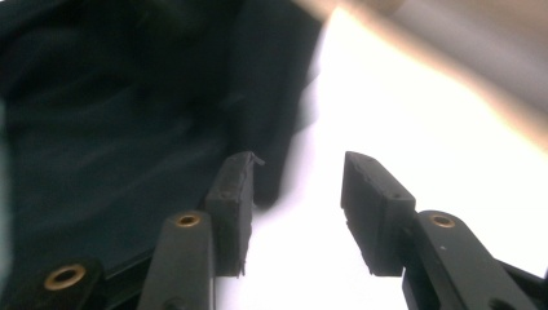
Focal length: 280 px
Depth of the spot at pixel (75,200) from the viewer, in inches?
7.2 in.
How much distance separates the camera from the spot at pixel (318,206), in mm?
Depth: 227 mm.
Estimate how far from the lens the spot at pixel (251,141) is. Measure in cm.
22.6 cm, roughly.
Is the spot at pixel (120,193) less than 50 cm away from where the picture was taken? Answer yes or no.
Yes.
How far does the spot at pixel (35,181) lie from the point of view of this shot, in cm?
Approximately 18.3 cm.
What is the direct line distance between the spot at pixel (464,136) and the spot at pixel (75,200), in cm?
Close to 39.8 cm.
